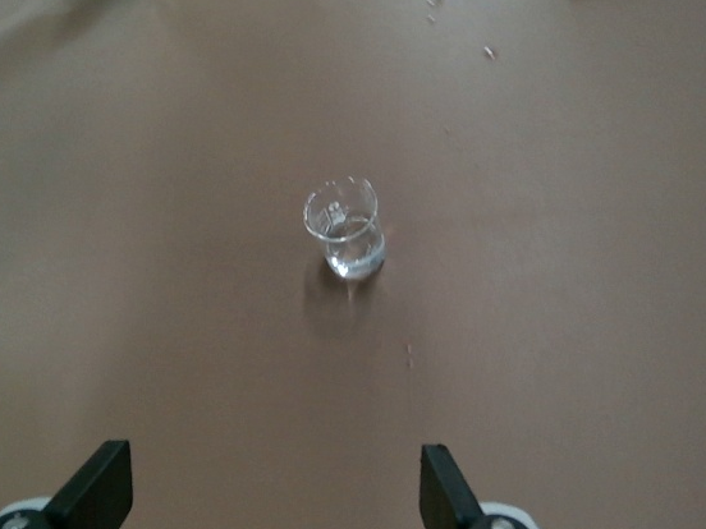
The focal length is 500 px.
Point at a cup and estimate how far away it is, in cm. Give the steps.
Location: (339, 211)
Endpoints: (313, 236), (379, 224)
Size in the image = sqrt((379 - 313)**2 + (236 - 224)**2) = 67 px
Real size ~ 4.9 cm
Distance from the camera = focal length * real size / size in the image = 500 * 4.9 / 67 = 36.6 cm
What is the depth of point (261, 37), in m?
0.514
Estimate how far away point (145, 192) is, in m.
0.454
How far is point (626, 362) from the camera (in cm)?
29.0
